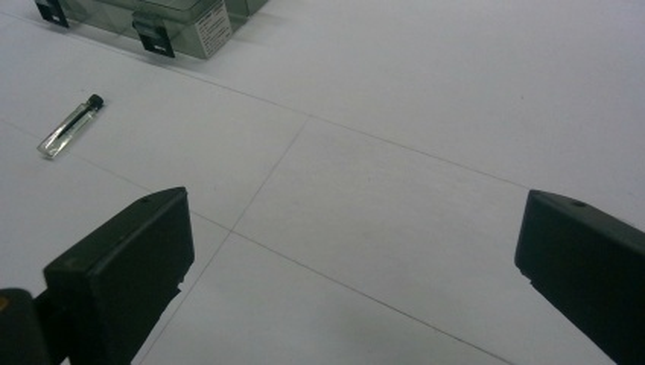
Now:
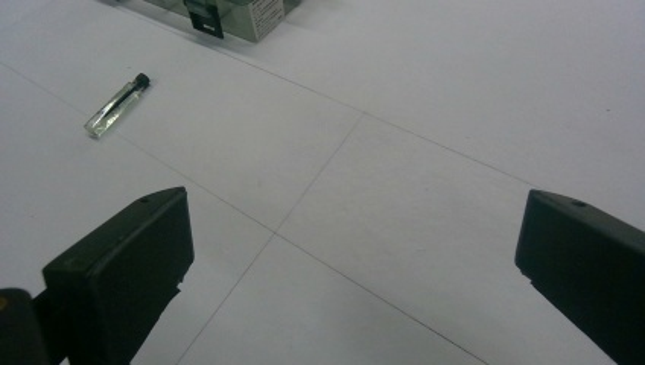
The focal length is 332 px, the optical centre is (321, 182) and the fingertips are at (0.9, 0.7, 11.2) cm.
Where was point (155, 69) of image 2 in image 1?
[108, 90]
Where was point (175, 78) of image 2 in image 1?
[129, 97]
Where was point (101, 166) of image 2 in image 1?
[56, 185]
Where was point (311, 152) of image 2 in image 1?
[262, 155]
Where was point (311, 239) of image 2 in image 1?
[266, 234]
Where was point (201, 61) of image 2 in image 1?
[154, 80]
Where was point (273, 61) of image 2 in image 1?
[223, 75]
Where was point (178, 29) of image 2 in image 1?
[130, 52]
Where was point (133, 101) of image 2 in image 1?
[87, 121]
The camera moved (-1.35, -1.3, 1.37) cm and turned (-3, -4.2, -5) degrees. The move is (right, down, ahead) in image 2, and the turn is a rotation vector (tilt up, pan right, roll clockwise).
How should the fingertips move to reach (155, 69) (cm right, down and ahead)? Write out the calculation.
In image 1: (108, 90)
Lens distortion: small, but the parallax is too slight for a reliable depth
Depth by eye ≈ 24.0 cm
Right of the camera = (x − centre x) × depth / focal length = (155 − 321) × 24.0 / 332 = -12.0 cm
Down from the camera = (y − centre y) × depth / focal length = (69 − 182) × 24.0 / 332 = -8.2 cm
From the fingertips = (right, down, depth) − fingertips = (-12.0, -8.2, 24.0) − (0.9, 0.7, 11.2) = (-12.9, -8.9, 12.8) cm
If I closed now, would that point be between the fingertips? no
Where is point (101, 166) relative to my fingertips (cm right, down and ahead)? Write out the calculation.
In image 1: (56, 185)
Lens distortion: small
Corrected for the turn = (56, 185) rotated by (3, 4.2, 5) degrees = (94, 147)
Parallax in y = 147 − 166 = -19 px
Pixels from centre = 147 − 182 = -35 px
Depth = (focal length × move down − pixels from centre × move ahead) / parallax = (332 × (-1.3) − (-35) × 1.37) / (-19) = (-431.6 − (-47.95)) / (-19) = -383.65 / (-19) = 20.2 cm
Right of the camera ≈ -13.6 cm
Down from the camera ≈ -1.0 cm
From the fingertips = (right, down, depth) − fingertips = (-13.6, -1.0, 20.2) − (0.9, 0.7, 11.2) = (-14.5, -1.7, 9.0) cm
If I closed now, would that point be between the fingertips? no
